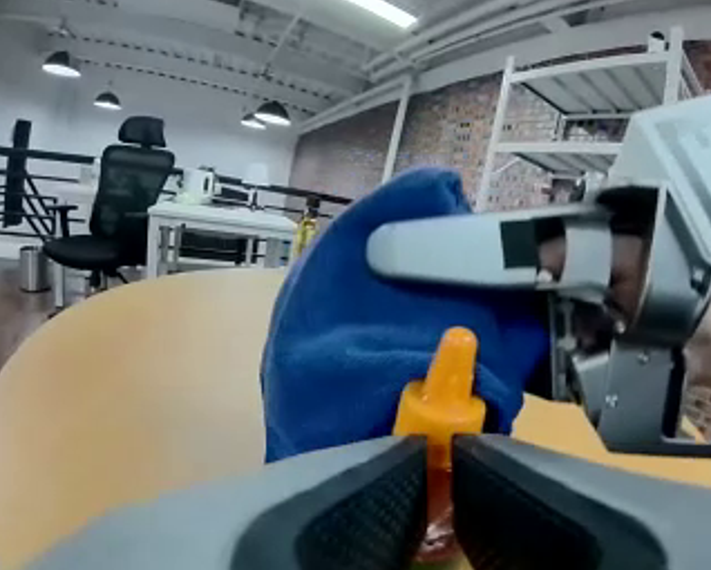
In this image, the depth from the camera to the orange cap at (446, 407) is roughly 0.1 meters.
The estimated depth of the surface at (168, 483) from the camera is 0.2 meters.
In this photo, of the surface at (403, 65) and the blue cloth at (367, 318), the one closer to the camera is the blue cloth at (367, 318).
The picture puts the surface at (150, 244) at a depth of 1.6 meters.
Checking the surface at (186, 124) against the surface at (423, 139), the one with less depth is the surface at (423, 139).
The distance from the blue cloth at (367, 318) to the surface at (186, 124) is 6.3 meters.
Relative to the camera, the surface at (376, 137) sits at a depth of 4.2 meters.
